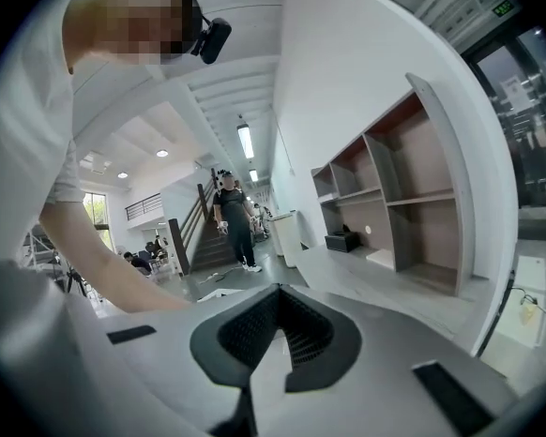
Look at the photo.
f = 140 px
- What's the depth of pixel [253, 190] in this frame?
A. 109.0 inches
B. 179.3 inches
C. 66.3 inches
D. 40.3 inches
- B
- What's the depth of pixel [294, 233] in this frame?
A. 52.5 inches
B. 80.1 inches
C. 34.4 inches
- B
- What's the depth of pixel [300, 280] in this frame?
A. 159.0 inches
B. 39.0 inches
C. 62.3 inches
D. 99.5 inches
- C
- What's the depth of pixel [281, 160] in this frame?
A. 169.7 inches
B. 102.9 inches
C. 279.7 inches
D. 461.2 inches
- B
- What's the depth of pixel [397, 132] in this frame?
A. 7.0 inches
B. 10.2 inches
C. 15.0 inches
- C
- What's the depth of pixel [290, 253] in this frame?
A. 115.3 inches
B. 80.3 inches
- B
